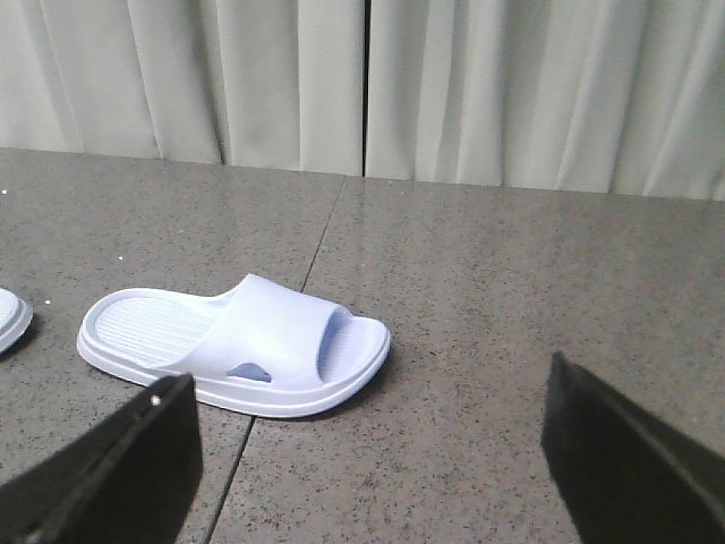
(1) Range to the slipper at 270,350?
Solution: about 0.396 m
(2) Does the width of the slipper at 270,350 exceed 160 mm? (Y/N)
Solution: N
